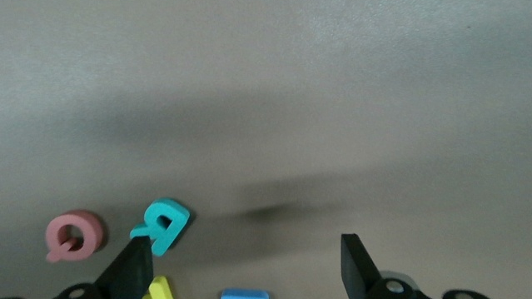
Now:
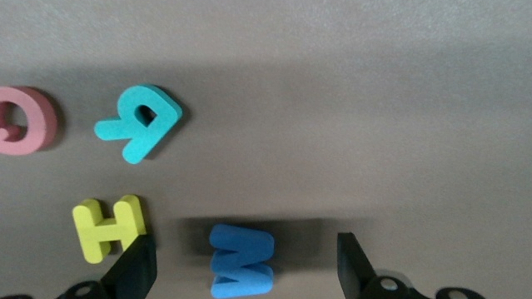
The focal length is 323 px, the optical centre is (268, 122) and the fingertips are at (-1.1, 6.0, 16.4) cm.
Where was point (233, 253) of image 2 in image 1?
out of view
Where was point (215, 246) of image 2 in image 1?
out of view
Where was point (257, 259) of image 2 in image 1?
out of view
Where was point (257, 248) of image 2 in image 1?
out of view
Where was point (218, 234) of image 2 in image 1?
[226, 296]
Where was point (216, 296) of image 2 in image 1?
out of view
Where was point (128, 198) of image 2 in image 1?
[158, 279]
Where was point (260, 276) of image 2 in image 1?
out of view
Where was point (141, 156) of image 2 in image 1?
[165, 249]
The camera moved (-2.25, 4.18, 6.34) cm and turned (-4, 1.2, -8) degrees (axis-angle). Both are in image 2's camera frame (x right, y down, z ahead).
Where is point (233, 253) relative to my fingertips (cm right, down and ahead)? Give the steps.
Same point in image 1: out of view, so can't triangulate
Estimated depth ≈ 15.9 cm
Right of the camera = (x − centre x) × depth / focal length = (233 − 268) × 15.9 / 323 = -1.7 cm
Down from the camera = (y − centre y) × depth / focal length = (253 − 122) × 15.9 / 323 = 6.4 cm
From the fingertips = (right, down, depth) − fingertips = (-1.7, 6.4, 15.9) − (-1.1, 6.0, 16.4) = (-0.6, 0.4, -0.5) cm
If I closed now, would that point be between the fingertips? yes
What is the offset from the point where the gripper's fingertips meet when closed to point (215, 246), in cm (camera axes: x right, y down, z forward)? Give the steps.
Same point in image 1: out of view, so can't triangulate
Estimated depth ≈ 15.7 cm
Right of the camera = (x − centre x) × depth / focal length = (215 − 268) × 15.7 / 323 = -2.6 cm
Down from the camera = (y − centre y) × depth / focal length = (246 − 122) × 15.7 / 323 = 6.0 cm
From the fingertips = (right, down, depth) − fingertips = (-2.6, 6.0, 15.7) − (-1.1, 6.0, 16.4) = (-1.5, 0.0, -0.7) cm
If I closed now, would that point be between the fingertips? yes
